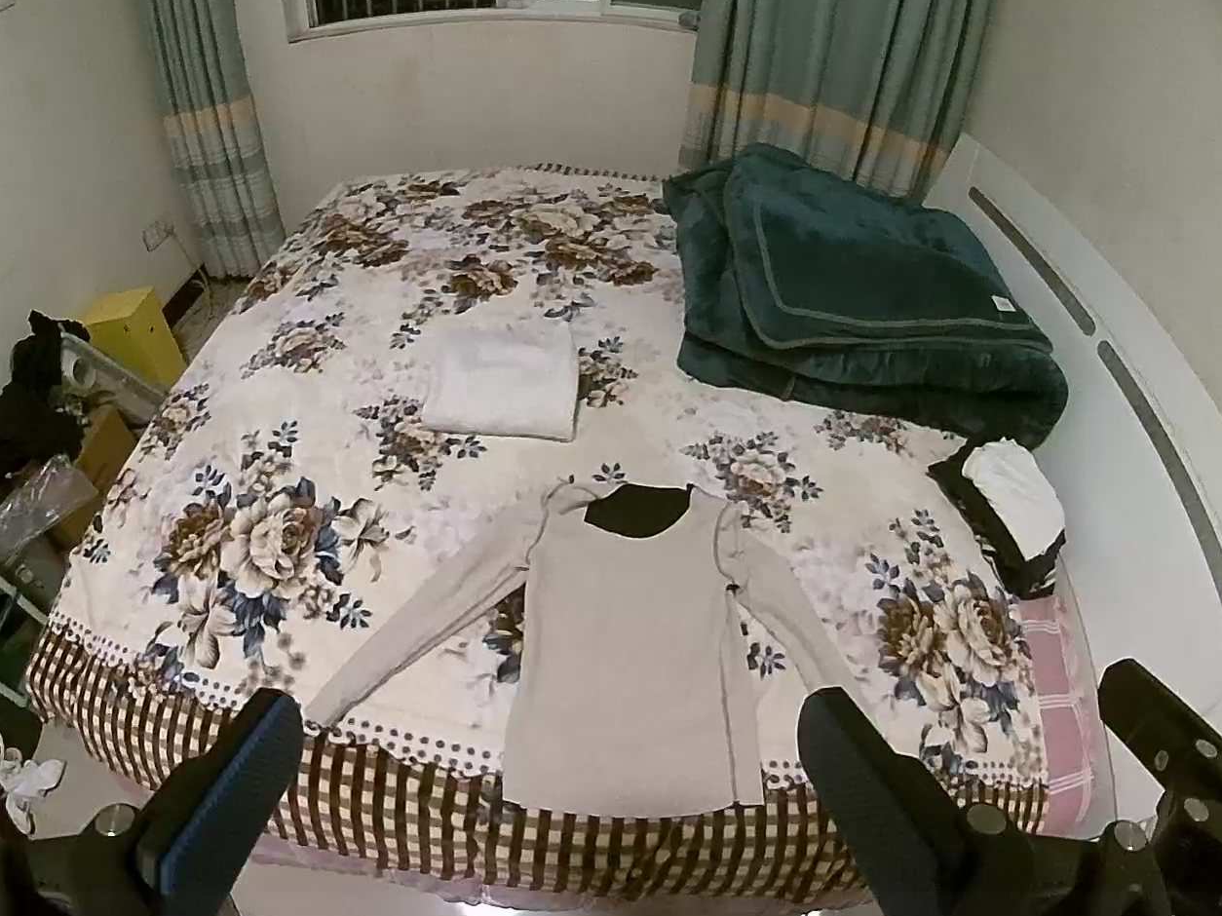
Width of the small white garment at <498, 380> please.
Options: 153 millimeters | 250 millimeters
=> 250 millimeters
What distance separates the small white garment at <498, 380> from the dark green blanket at <834, 292>?
Options: 600 millimeters | 1223 millimeters
=> 600 millimeters
Estimate how far from the lens the flowered bedspread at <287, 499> is.
Options: 516 millimeters | 305 millimeters | 873 millimeters
=> 873 millimeters
Camera distance of the dark green blanket?
Options: 534 millimeters | 884 millimeters | 1464 millimeters
=> 884 millimeters
